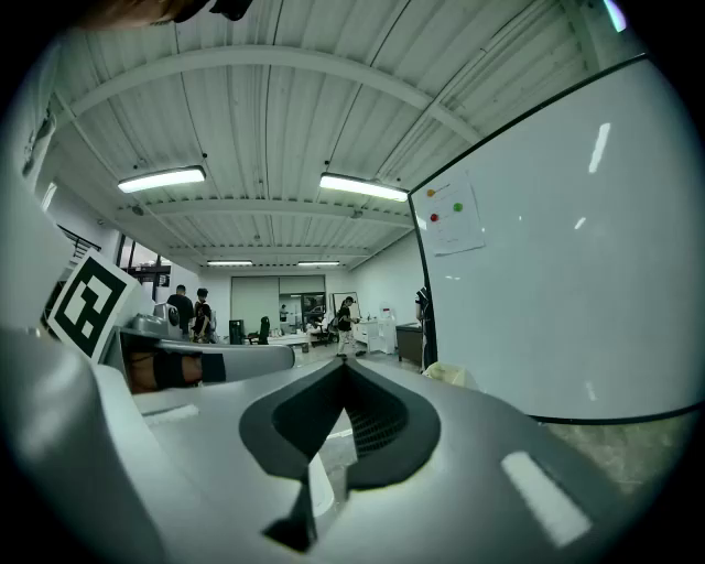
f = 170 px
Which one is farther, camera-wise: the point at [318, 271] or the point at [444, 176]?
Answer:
The point at [318, 271].
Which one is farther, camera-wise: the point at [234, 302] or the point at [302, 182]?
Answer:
The point at [234, 302].
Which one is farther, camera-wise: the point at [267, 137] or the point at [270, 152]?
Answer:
The point at [270, 152].
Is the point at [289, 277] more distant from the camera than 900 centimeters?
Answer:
No.
